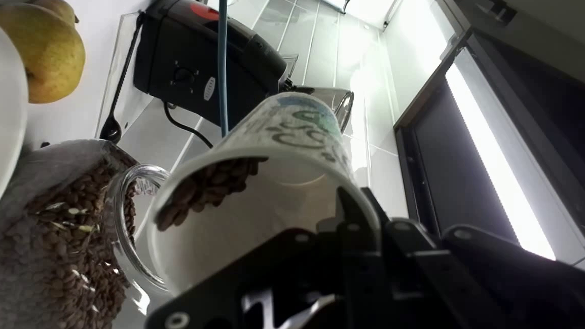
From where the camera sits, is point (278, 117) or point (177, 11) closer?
point (278, 117)

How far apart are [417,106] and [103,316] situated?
87.5 cm

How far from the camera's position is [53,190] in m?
0.305

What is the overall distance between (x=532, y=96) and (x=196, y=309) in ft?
2.348

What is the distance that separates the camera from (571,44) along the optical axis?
1143mm

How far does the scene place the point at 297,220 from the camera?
20.9 centimetres

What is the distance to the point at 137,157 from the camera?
0.628m

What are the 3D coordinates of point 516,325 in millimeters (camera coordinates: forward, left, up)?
(75, -45, -32)

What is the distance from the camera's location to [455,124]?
0.830 metres

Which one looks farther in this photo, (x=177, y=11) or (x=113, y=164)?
(x=177, y=11)

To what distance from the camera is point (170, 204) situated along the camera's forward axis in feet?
0.510

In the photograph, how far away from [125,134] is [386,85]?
2.973 feet

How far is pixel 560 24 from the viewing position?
3.800ft

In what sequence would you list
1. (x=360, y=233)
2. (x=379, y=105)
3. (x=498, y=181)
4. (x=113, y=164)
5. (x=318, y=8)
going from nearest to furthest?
(x=360, y=233) < (x=113, y=164) < (x=498, y=181) < (x=379, y=105) < (x=318, y=8)

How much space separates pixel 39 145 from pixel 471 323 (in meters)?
0.442

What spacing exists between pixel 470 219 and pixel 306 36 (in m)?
0.908

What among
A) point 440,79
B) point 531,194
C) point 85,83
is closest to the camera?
point 85,83

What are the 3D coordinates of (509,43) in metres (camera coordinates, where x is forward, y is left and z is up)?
(0.876, -0.507, 0.282)

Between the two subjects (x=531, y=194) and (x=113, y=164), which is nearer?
(x=113, y=164)

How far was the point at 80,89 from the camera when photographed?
0.433 meters

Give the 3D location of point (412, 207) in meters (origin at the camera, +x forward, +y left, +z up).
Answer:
(0.815, -0.263, -0.094)

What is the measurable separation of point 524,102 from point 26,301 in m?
0.700

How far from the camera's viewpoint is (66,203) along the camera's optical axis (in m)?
0.303
